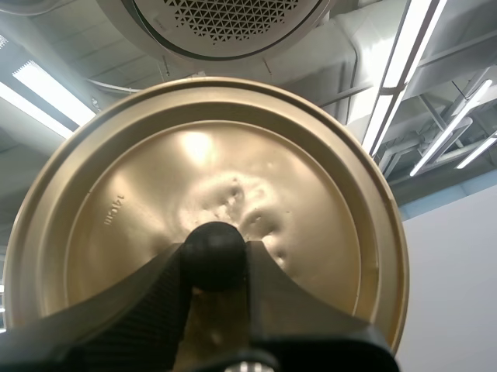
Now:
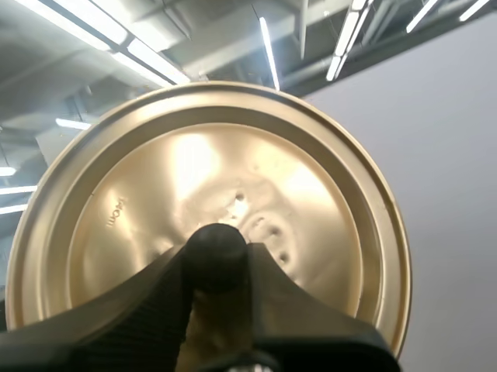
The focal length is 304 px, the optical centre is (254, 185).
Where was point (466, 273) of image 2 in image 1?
out of view
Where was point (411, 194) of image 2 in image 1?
[425, 354]
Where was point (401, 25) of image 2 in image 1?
[405, 170]
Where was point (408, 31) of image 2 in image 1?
[411, 175]
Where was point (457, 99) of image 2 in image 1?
[453, 262]
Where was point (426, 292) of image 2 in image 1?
out of view
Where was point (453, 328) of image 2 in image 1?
out of view
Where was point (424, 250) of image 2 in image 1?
out of view
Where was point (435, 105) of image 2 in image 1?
[434, 267]
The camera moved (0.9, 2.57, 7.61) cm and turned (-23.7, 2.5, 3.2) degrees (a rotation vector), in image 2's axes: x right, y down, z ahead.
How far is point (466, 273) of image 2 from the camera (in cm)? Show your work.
Match in image 1: out of view, so can't triangulate
Depth by eye ≈ 47.0 cm
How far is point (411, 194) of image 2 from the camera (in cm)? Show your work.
Match in image 1: (425, 354)
Lens distortion: small
Without the rotation = (425, 354) rotated by (23.7, -2.5, -3.2) degrees = (394, 204)
Shift in x = 394 − 411 = -17 px
Pixels from centre = 394 − 254 = 140 px
Depth = (focal length × move right − pixels from centre × move ahead) ÷ shift = (304 × 0.9 − 140 × 7.61) ÷ (-17) = (273.6 − 1065.4) ÷ (-17) = -791.8 ÷ (-17) = 46.6 cm
